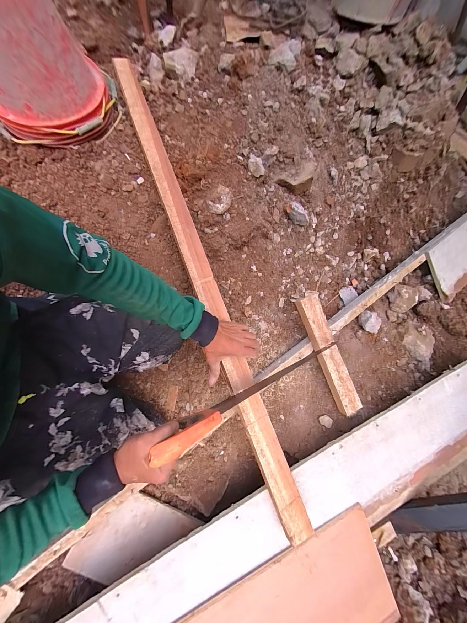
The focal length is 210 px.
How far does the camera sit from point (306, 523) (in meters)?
0.467

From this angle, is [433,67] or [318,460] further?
[433,67]

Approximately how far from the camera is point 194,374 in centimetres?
63.3

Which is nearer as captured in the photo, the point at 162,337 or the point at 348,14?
the point at 162,337

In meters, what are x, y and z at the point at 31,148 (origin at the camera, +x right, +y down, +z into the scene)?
(-0.554, -0.446, 0.580)

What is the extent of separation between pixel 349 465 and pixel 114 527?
24.22 inches

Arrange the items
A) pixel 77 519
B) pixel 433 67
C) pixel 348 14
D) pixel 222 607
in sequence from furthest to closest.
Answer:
1. pixel 433 67
2. pixel 348 14
3. pixel 222 607
4. pixel 77 519

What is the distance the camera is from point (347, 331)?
732 mm

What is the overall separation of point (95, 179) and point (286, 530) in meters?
1.001

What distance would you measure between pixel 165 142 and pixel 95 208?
0.286 metres

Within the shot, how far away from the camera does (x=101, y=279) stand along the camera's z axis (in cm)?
31.5

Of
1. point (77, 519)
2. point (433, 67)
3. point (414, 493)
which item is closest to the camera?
point (77, 519)

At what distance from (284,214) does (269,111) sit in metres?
0.293

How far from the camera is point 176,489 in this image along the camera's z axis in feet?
1.853

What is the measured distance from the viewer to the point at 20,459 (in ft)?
1.156

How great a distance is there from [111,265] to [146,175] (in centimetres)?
46.4

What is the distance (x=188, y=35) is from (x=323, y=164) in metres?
0.688

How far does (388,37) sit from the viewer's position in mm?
763

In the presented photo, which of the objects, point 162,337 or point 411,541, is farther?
point 411,541

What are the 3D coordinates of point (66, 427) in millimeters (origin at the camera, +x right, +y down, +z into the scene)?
(-329, 228, 417)

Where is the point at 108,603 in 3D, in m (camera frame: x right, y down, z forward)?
(-0.251, 0.589, 0.426)

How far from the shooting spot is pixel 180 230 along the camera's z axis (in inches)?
21.61

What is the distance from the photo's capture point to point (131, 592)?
0.436m
